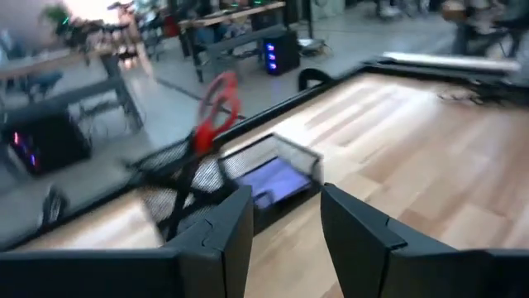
- Is the organizer at (249, 177) still farther away than 200 millimeters along the line the tool tip is pointing? Yes or no?
= yes
- Is the organizer at (249, 177) sitting left or right of the fingertips?
= left
